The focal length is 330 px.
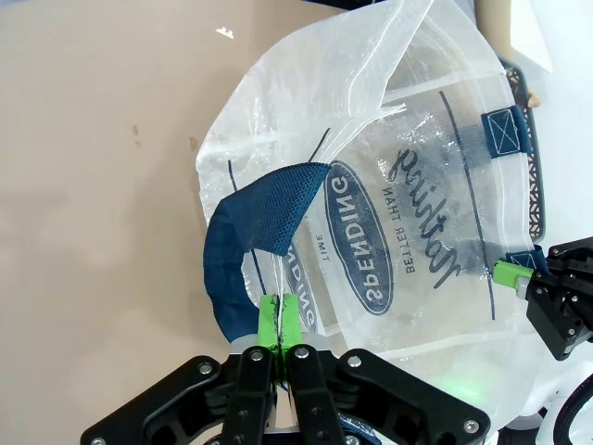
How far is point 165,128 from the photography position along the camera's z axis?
29.9 centimetres

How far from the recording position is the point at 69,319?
252 mm

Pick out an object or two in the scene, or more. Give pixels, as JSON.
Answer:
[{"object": "navy handle", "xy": [251, 218]}]

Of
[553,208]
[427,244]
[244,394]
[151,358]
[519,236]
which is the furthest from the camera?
[553,208]

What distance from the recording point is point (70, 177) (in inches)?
9.97

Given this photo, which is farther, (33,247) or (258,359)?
(33,247)

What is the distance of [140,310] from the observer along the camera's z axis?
289 mm

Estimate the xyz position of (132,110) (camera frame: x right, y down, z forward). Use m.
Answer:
(-0.167, -0.126, 0.281)

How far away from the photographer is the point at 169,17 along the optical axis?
0.953 ft

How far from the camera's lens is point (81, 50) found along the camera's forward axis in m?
0.24

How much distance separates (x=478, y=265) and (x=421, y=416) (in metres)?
0.17

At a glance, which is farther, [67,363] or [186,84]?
[186,84]

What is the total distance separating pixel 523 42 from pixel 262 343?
128.5 cm

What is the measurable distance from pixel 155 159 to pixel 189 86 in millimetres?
87

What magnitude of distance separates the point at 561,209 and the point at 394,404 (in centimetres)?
137.7

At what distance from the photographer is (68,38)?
23.6 cm

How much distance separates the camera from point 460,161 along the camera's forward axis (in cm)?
20.1

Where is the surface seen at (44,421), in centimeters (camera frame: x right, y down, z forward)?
(-26.0, 18.3, 22.7)
